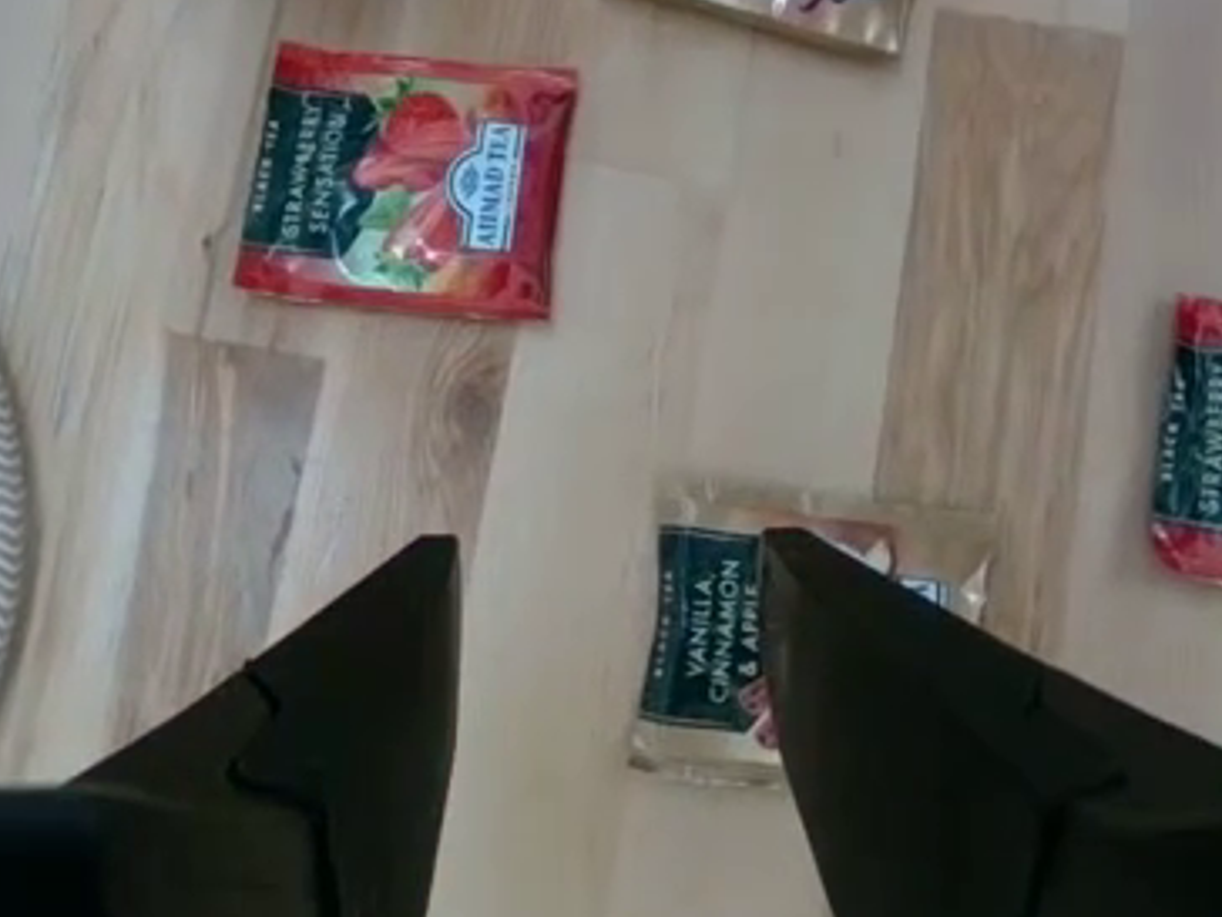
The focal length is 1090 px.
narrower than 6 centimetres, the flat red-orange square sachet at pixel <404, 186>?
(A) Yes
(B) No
(B) No
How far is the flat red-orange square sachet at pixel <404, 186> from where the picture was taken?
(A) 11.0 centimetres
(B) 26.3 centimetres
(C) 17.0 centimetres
(B) 26.3 centimetres
